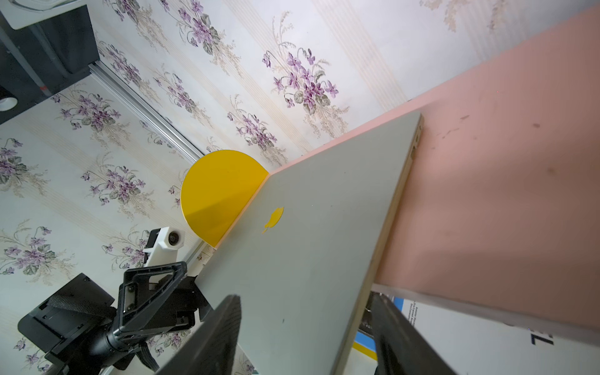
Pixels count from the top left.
Question: In this image, how far are the gripper's fingertips from the laptop lid at (317, 242)?
Answer: Around 68 mm

